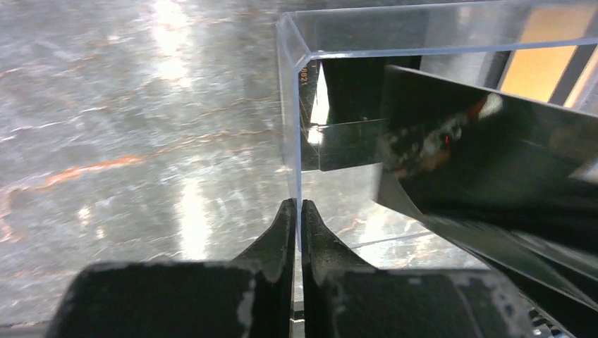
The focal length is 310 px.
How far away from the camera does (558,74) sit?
0.167m

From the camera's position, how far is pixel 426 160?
0.129 meters

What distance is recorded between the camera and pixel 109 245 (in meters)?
0.207

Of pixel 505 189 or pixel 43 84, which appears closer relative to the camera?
pixel 505 189

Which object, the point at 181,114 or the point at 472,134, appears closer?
the point at 472,134

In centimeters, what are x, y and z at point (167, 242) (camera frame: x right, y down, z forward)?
(-9.6, 5.1, 21.5)

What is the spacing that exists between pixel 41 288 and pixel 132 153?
0.148 meters

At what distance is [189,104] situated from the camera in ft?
0.511

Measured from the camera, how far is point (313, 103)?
15.5cm

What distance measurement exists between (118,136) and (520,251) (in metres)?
0.187

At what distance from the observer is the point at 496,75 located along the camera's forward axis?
17.1 cm

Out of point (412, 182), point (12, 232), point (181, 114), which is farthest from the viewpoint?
point (12, 232)

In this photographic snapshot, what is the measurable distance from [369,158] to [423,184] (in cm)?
4.7

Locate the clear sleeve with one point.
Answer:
(367, 39)

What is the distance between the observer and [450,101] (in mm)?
119

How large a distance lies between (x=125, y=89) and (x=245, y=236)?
0.412 ft

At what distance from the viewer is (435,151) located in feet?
0.410

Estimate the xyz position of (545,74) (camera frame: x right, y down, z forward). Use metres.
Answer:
(0.134, -0.053, 0.167)
